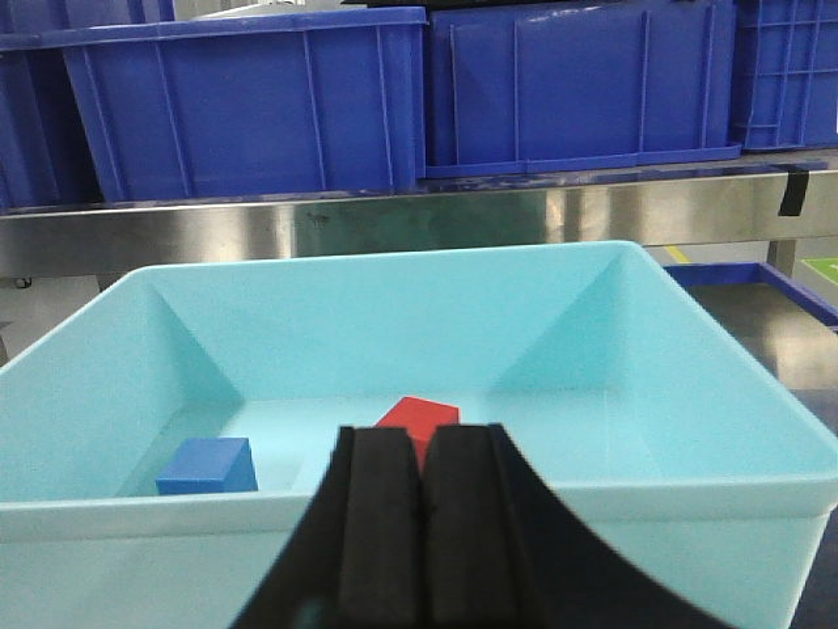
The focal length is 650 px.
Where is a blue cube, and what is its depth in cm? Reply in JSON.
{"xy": [207, 465], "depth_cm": 32.2}
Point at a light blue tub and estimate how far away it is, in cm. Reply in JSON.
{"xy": [659, 429], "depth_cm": 34.3}
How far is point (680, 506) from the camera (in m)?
0.201
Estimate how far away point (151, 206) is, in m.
0.579
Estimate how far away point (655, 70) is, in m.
0.646
